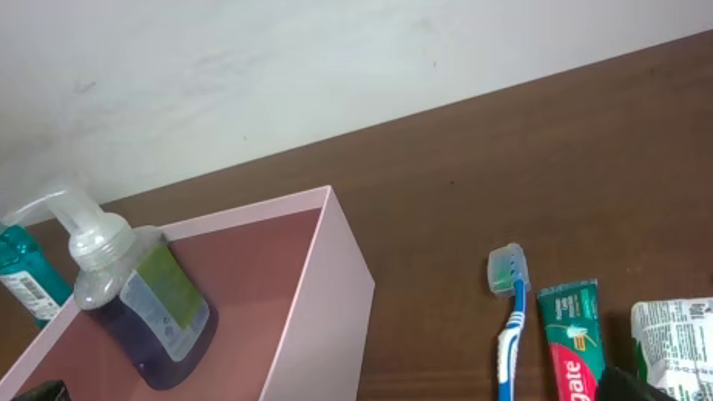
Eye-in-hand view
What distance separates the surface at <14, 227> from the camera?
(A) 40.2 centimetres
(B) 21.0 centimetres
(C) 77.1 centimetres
A
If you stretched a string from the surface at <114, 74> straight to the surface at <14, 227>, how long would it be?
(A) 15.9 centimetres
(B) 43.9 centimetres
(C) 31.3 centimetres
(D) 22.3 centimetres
C
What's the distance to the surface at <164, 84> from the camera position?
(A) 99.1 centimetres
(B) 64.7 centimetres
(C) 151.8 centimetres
B
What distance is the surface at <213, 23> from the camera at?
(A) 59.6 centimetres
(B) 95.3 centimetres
A
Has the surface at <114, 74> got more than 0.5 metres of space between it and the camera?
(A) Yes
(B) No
A
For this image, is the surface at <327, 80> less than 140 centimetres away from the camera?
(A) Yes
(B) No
A
